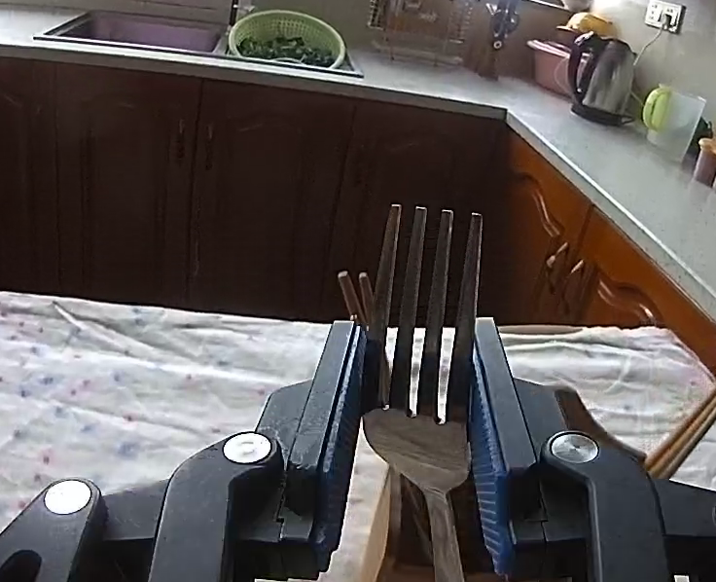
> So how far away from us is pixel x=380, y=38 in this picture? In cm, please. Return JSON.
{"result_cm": 164}
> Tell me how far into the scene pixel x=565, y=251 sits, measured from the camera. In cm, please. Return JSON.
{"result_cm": 110}
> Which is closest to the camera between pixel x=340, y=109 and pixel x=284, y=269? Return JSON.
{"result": "pixel x=340, y=109"}
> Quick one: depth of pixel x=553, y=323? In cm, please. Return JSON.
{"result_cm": 113}
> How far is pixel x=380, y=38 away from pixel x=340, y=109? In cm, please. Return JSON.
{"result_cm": 47}
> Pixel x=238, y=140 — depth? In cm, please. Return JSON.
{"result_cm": 134}
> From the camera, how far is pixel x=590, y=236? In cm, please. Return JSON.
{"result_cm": 101}
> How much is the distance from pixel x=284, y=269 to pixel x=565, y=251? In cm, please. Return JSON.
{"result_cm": 73}
